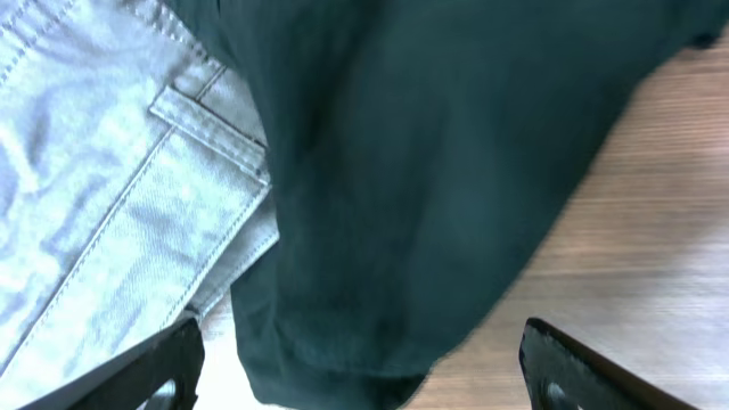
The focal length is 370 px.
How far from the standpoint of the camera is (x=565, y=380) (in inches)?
2.98

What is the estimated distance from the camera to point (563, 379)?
0.251 ft

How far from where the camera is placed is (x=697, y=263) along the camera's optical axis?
19.1 centimetres

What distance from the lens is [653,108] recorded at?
180 millimetres

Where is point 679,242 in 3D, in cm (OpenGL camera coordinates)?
(16.3, -1.9, -18.9)

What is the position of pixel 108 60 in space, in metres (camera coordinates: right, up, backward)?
(-0.080, 0.045, -0.114)

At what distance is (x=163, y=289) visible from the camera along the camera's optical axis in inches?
5.29

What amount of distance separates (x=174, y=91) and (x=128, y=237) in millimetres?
55

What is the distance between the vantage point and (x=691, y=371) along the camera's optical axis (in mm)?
200

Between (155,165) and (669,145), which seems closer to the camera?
(155,165)

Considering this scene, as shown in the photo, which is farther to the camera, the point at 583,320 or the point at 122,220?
the point at 583,320

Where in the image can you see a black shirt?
(433, 195)

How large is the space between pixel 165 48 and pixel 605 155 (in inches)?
7.78

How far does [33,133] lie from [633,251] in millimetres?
263

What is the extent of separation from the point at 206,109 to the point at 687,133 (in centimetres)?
22.0

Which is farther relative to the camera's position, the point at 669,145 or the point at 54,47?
the point at 669,145

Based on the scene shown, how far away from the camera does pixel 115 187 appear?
0.408 ft

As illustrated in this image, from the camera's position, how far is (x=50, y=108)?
0.383 ft
